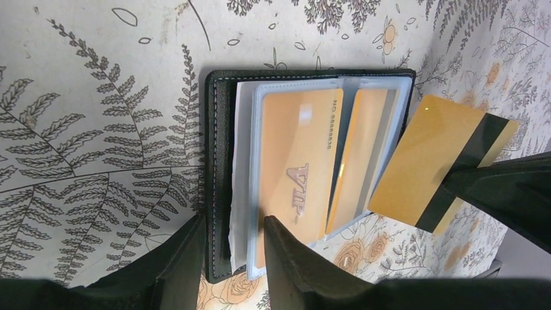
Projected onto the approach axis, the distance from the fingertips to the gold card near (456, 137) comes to 0.063 metres.
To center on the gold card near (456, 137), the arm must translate right.
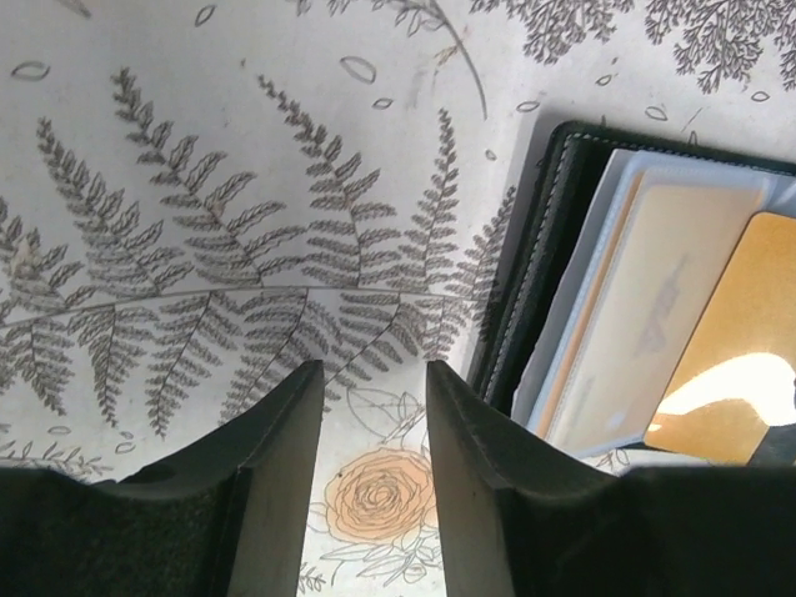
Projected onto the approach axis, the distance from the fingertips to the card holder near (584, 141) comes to 0.035 metres.
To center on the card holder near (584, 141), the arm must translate right.
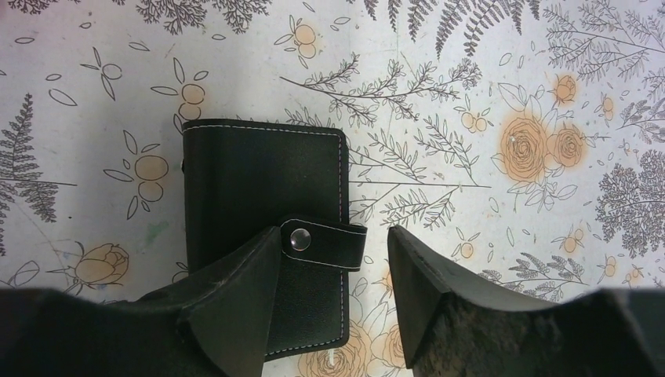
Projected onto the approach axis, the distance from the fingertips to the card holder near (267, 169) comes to 0.017 metres.
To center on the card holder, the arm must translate left.
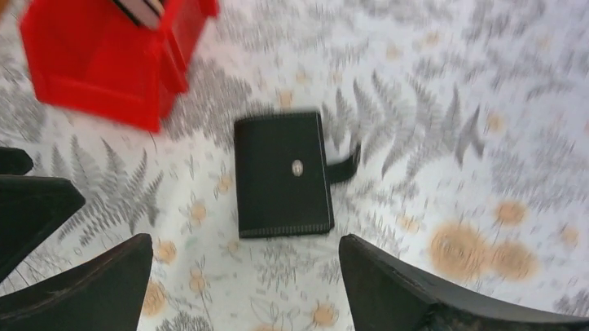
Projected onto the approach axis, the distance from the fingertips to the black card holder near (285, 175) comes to 0.117 metres.
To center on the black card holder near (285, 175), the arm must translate right.
